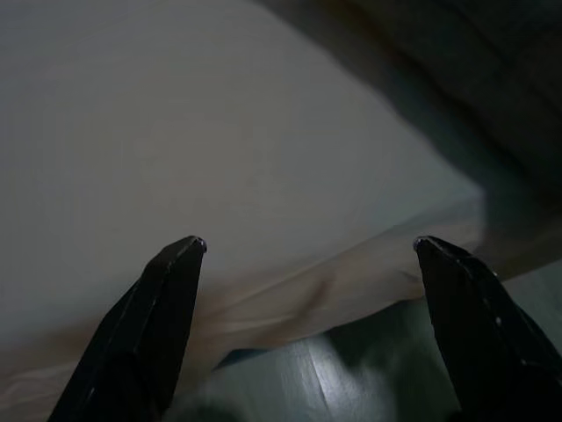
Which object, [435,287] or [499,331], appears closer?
[499,331]

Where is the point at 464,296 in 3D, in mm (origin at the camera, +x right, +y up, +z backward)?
(41, -20, -85)

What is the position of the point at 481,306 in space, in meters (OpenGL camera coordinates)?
(0.041, -0.020, -0.077)

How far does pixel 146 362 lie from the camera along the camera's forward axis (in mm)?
72

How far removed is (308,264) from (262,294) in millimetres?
33

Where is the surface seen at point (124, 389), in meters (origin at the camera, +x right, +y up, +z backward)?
(-0.031, -0.034, -0.069)

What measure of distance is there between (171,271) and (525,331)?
7.5cm

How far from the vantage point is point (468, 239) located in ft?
0.748

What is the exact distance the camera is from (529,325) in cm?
7.1

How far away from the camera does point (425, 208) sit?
0.222 m

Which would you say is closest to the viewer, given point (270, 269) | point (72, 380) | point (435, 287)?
point (72, 380)

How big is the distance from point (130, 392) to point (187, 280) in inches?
1.30

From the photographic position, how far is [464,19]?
0.191 meters

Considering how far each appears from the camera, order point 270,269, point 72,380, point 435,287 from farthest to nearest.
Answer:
point 270,269 → point 435,287 → point 72,380

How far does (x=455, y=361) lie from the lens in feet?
0.286

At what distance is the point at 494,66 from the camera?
194 mm

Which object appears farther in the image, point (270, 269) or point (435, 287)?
point (270, 269)

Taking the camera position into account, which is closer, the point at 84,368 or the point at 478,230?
the point at 84,368

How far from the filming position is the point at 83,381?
0.063 m

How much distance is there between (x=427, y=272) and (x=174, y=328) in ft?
0.235

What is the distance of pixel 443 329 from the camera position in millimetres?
94

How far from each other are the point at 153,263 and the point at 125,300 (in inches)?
0.47

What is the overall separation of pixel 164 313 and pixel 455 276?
0.228 ft
